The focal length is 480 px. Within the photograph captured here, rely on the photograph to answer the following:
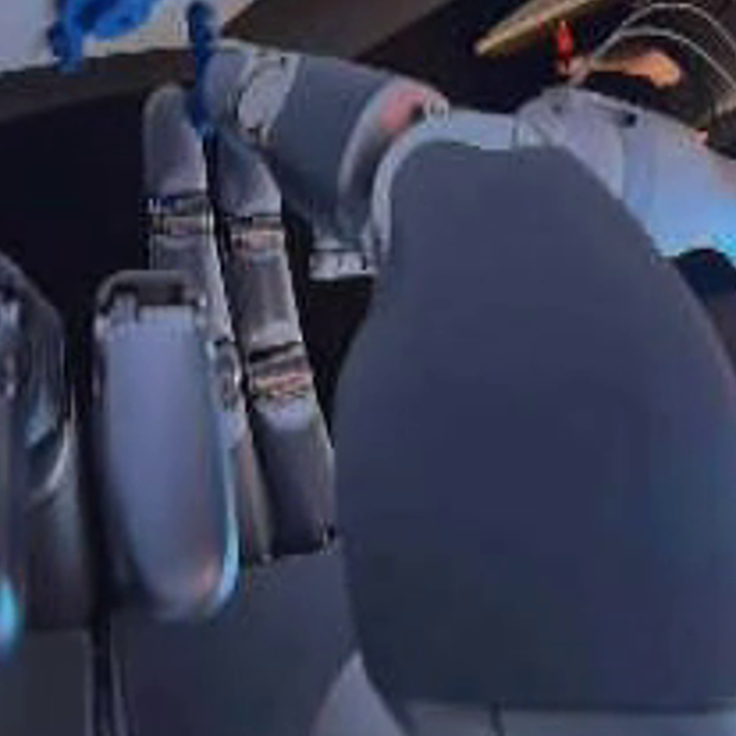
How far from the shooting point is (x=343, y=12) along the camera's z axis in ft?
1.50

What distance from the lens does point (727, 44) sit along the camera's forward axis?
3.398 ft

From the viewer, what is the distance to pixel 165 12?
26.2cm

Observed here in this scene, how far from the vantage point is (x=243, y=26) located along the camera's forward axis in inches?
14.10

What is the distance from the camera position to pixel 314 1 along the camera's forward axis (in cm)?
38.7

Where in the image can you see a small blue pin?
[200, 58]
